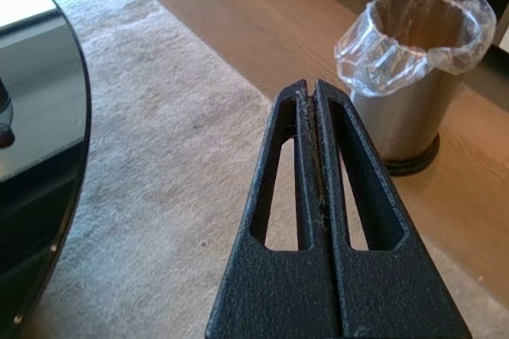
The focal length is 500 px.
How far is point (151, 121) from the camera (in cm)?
109.4
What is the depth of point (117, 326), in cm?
79.0
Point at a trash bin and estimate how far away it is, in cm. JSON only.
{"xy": [398, 83], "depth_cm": 77.8}
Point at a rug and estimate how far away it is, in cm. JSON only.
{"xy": [116, 324], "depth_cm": 79.1}
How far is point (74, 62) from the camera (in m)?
0.555
